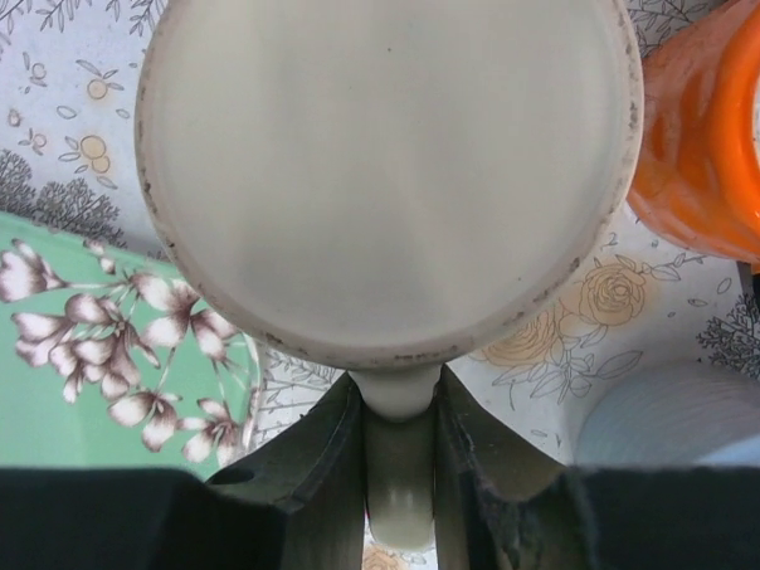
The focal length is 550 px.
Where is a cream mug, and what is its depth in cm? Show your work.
Location: (388, 144)
Opposite edges: (149, 210), (614, 210)
Size in pixels = 614 − 149 = 465 px
Real size ≈ 8.6 cm
Distance = focal length × real size ÷ size in pixels = 550 × 8.6 ÷ 465 = 10.2 cm
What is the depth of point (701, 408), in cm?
17.7
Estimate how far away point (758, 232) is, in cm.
14.1
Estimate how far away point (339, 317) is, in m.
0.099
